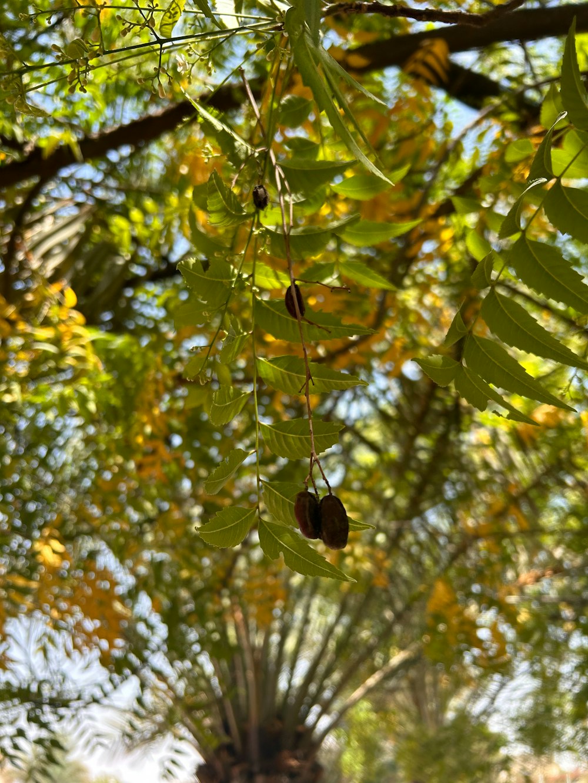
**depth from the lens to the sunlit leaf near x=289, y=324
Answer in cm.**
40.4 cm.

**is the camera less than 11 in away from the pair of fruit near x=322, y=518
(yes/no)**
No.

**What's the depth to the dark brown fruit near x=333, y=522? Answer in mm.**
355 mm.

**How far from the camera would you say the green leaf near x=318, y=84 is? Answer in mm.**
338 mm.

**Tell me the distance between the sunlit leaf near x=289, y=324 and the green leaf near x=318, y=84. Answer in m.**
0.094 m.

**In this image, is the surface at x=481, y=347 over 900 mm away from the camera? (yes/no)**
No.

